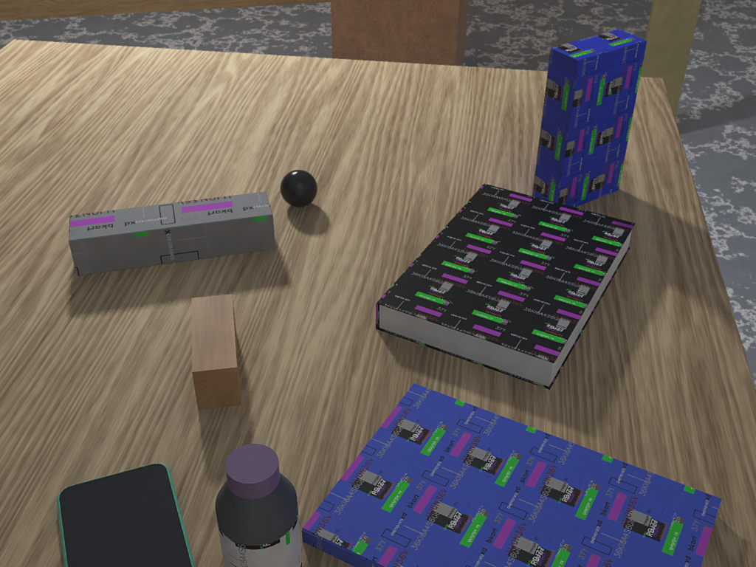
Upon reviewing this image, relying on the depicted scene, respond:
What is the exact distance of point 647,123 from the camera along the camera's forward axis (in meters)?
1.09

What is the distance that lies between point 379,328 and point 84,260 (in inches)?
11.14

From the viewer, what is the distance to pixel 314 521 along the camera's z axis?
0.58m

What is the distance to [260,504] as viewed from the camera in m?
0.50

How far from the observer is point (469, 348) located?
0.73 metres

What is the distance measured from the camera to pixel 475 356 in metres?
0.73

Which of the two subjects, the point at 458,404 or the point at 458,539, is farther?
the point at 458,404

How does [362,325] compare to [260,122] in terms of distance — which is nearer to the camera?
[362,325]

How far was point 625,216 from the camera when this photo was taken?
3.002ft

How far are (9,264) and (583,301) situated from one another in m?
0.53

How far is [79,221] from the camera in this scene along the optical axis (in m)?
0.83

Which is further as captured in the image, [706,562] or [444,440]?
[444,440]

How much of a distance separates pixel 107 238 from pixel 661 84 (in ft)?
2.50

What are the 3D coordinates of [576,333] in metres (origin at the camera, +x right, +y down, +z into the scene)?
(0.167, 0.042, 0.746)

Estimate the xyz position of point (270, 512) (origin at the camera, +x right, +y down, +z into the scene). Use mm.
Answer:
(-61, 130, 503)

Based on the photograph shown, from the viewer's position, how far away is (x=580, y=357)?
2.415 feet

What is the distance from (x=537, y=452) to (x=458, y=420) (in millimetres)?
62
